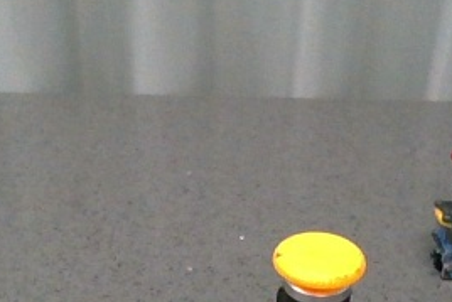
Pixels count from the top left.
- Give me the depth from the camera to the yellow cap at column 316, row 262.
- 11.1 inches
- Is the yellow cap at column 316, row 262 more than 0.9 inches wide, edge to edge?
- yes
